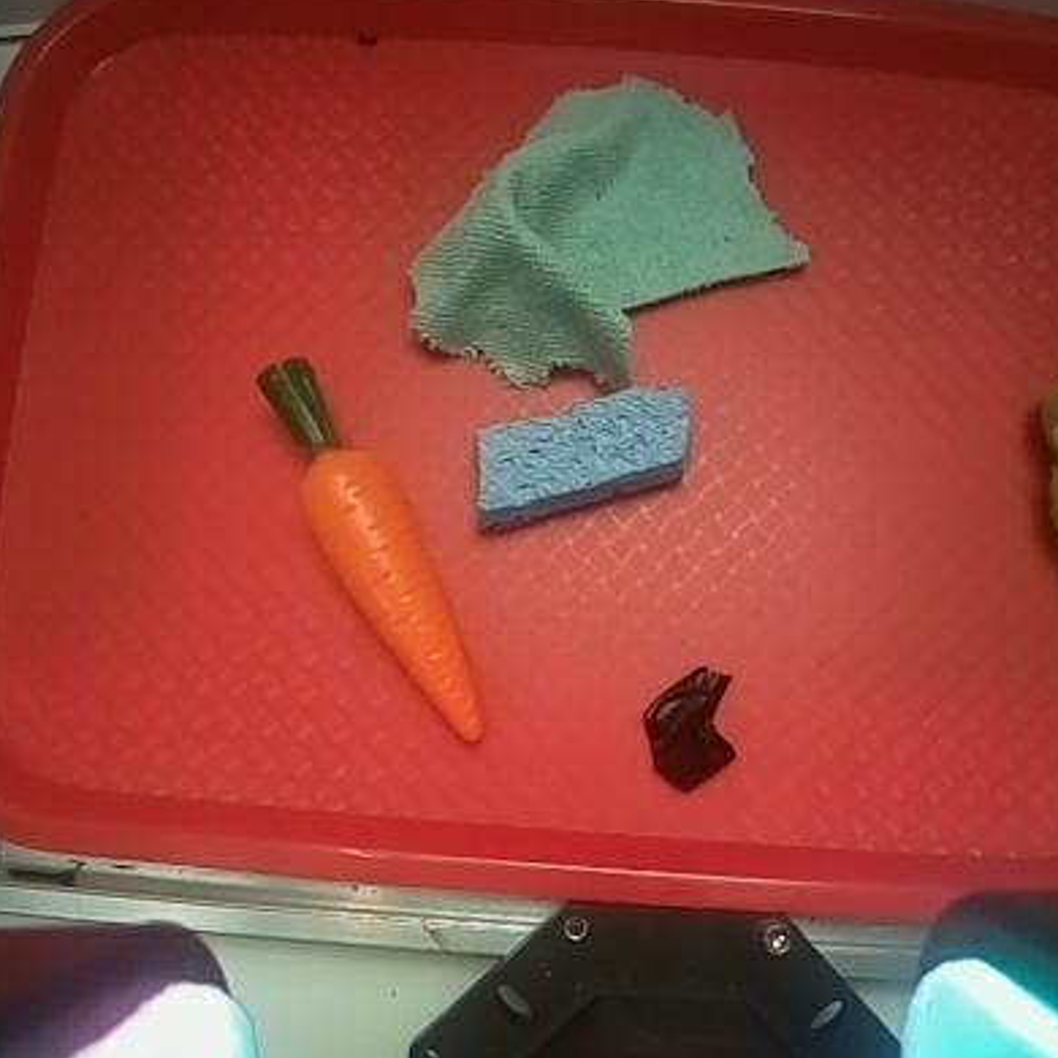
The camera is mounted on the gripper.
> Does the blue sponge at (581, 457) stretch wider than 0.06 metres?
No
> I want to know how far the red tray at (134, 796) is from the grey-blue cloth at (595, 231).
About 0.237 metres
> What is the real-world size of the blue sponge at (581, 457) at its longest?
About 0.066 metres
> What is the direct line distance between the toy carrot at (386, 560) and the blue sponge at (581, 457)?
About 0.067 metres
